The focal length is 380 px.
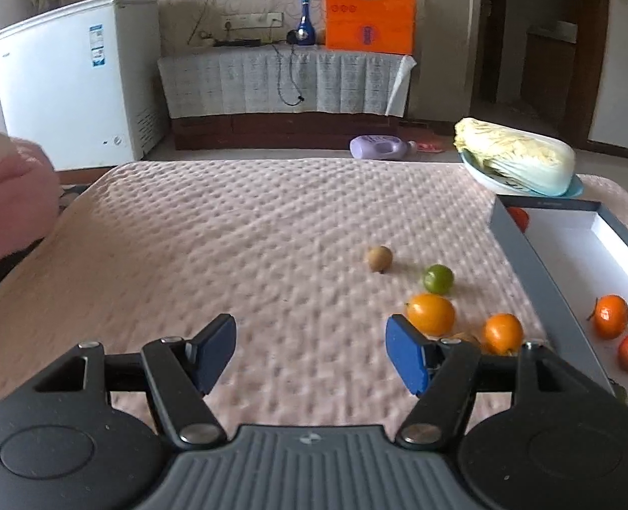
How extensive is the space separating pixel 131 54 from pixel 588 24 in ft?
9.396

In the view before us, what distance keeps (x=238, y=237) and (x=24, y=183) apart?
0.260 meters

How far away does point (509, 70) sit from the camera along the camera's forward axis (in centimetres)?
288.0

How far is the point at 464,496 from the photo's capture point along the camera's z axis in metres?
0.044

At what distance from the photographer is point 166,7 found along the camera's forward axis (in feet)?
5.554

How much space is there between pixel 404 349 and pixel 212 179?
1.455 ft

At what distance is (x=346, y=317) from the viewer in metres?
0.306

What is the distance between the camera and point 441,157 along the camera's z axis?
181.6cm

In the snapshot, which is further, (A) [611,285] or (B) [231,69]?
(B) [231,69]

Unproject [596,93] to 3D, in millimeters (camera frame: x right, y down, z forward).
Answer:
(1962, -1082, 1868)

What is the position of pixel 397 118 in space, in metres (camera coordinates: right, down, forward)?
(0.411, -0.666, 1.723)

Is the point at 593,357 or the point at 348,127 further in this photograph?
the point at 348,127

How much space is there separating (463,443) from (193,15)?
2.298 meters

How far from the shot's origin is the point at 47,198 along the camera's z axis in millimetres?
362

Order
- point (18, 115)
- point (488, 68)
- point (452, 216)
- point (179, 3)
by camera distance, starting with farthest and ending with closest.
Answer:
point (488, 68) → point (179, 3) → point (18, 115) → point (452, 216)

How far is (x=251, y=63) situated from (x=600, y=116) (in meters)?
2.393

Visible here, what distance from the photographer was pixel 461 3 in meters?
1.649

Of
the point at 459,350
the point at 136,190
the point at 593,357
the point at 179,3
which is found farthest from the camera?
the point at 179,3

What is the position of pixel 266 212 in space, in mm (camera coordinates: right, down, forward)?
(-57, -51, 440)

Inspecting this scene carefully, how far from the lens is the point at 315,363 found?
0.879 ft

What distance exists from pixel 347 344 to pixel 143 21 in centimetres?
193.9

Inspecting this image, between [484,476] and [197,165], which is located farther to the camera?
[197,165]

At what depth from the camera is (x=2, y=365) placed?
0.230 meters
